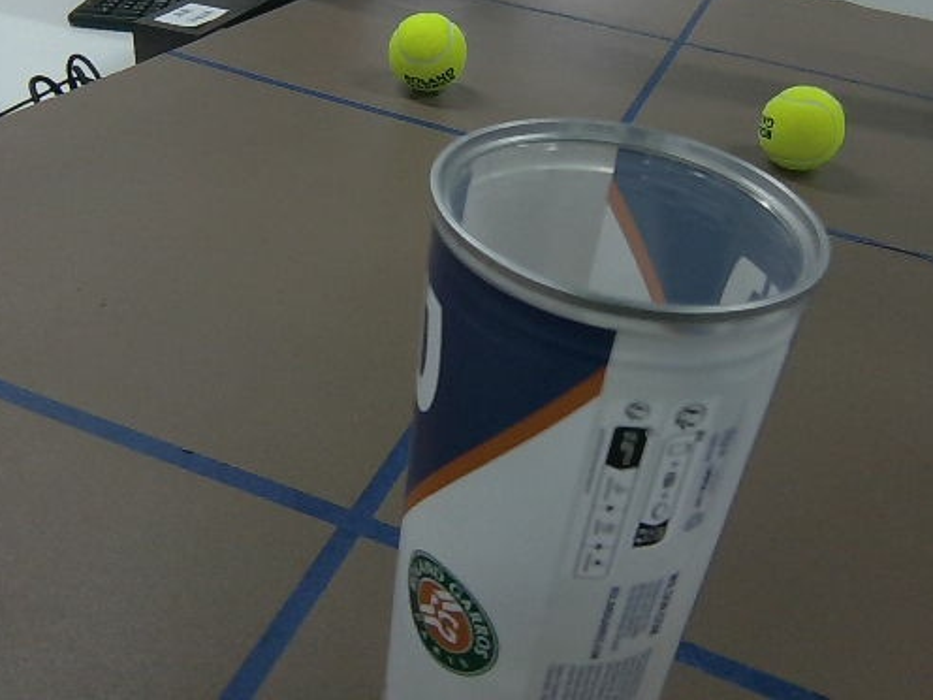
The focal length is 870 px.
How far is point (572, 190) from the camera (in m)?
0.203
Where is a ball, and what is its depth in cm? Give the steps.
Location: (802, 130)
Opposite edges: (801, 85), (801, 170)
Span in pixels = 170 - 85 = 85 px
Real span ≈ 6.9 cm
Distance = focal length · real span / span in pixels = 870 · 6.9 / 85 = 70.6 cm
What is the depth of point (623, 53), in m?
0.953
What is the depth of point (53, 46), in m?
1.026
